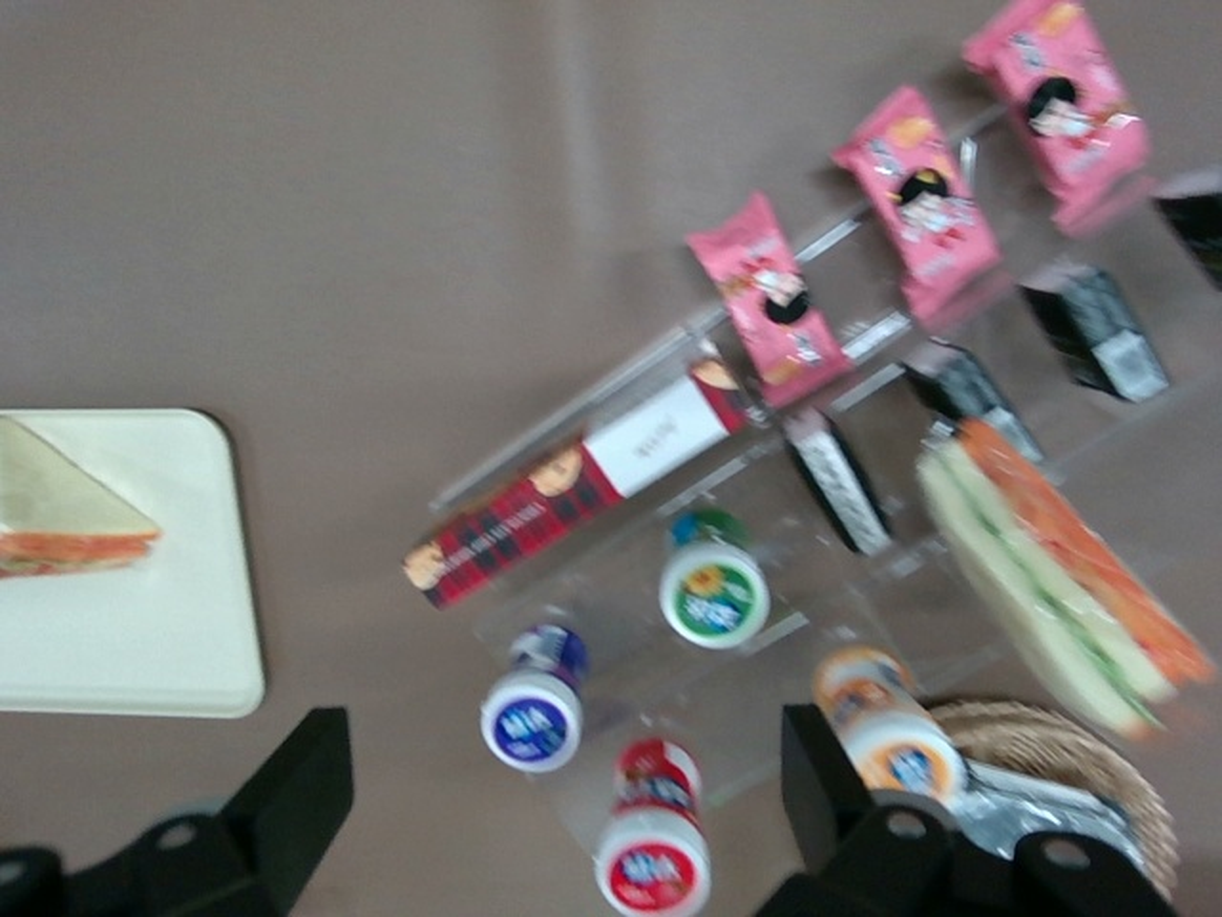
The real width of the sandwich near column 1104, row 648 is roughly 6 centimetres.
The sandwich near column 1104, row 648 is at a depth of 31 centimetres.
